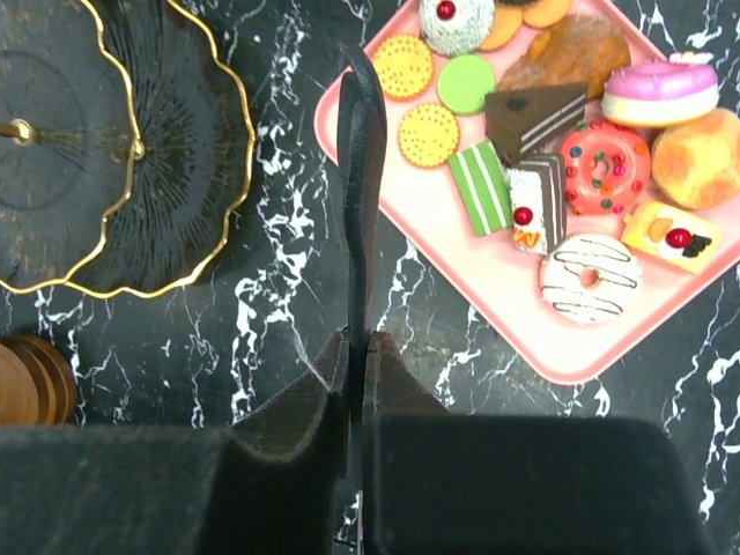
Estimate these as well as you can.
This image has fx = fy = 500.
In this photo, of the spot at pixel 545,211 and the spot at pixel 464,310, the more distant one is the spot at pixel 464,310.
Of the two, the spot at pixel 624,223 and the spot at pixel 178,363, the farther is the spot at pixel 178,363.
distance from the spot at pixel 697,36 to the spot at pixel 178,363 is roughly 49.8 centimetres
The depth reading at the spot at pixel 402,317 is 42.0 centimetres.
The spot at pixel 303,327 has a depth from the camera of 43.9 centimetres.
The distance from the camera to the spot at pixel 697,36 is 35.0 centimetres.
